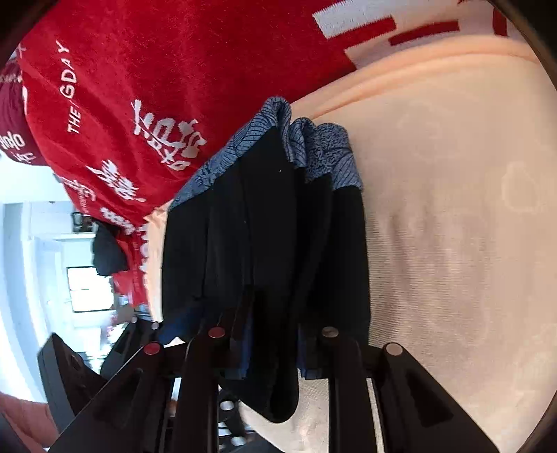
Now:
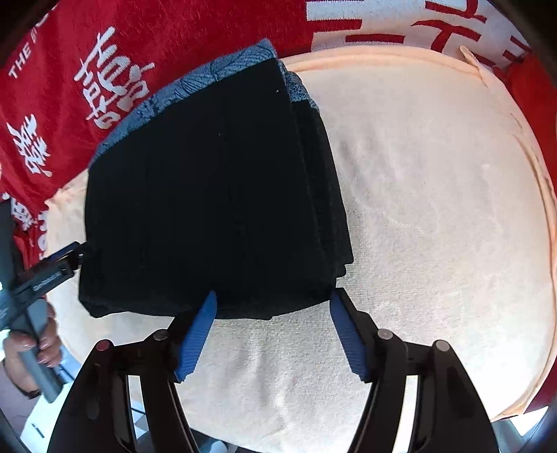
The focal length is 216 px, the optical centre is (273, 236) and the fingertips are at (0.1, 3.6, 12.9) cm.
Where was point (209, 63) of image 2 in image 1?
[233, 136]
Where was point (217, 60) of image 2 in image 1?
[237, 133]
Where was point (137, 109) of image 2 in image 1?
[198, 172]
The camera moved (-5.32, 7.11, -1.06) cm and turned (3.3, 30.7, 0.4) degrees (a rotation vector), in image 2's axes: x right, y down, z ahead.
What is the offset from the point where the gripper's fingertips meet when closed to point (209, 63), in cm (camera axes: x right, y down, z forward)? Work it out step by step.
Match in image 1: (233, 136)
Lens distortion: too large to triangulate
Estimated depth ≈ 11.9 cm
Right of the camera ≈ -4.9 cm
Down from the camera ≈ -13.2 cm
From the fingertips = (right, down, depth) − fingertips = (-4.9, -13.2, 11.9) − (0.1, 3.6, 12.9) = (-5.0, -16.8, -1.0) cm
Between the fingers? no
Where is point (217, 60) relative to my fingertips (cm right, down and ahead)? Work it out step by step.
Match in image 1: (237, 133)
Lens distortion: too large to triangulate
Estimated depth ≈ 11.6 cm
Right of the camera ≈ -4.2 cm
Down from the camera ≈ -13.1 cm
From the fingertips = (right, down, depth) − fingertips = (-4.2, -13.1, 11.6) − (0.1, 3.6, 12.9) = (-4.3, -16.7, -1.3) cm
Between the fingers? no
